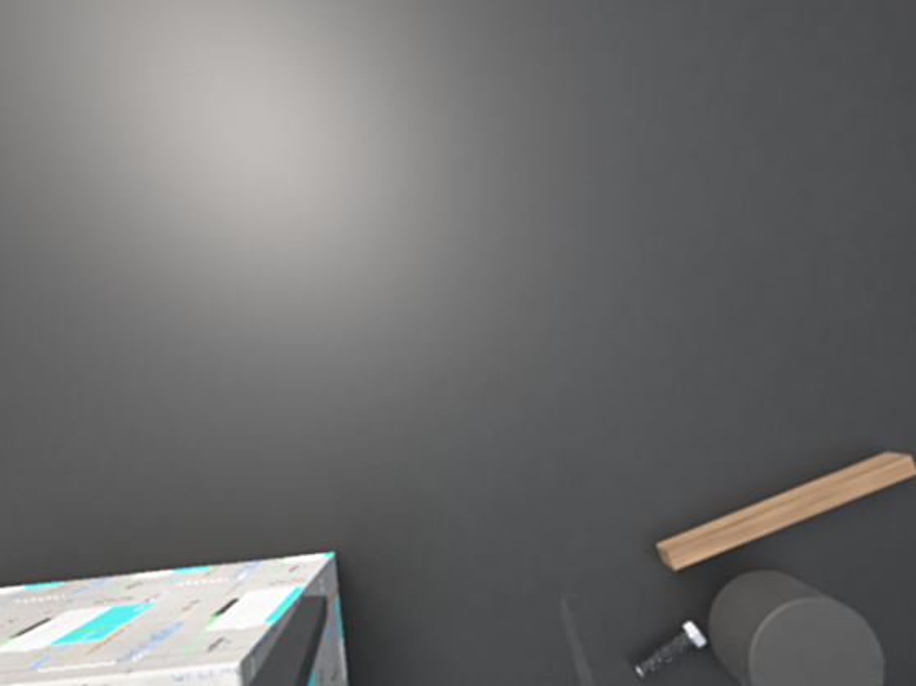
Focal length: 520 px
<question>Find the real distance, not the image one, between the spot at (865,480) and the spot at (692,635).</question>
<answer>Around 3.8 inches.</answer>
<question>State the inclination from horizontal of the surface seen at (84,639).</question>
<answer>Around 90°.</answer>
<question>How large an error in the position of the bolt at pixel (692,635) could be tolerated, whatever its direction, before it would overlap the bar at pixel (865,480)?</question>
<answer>Around 1.0 inches.</answer>
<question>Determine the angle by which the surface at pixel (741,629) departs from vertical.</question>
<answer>Around 0°.</answer>
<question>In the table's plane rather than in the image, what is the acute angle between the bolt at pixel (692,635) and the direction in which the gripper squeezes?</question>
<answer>Around 34°.</answer>
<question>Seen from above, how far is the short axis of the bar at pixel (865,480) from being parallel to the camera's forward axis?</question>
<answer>Around 22°.</answer>
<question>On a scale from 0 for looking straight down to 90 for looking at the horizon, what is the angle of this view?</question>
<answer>Around 7°.</answer>
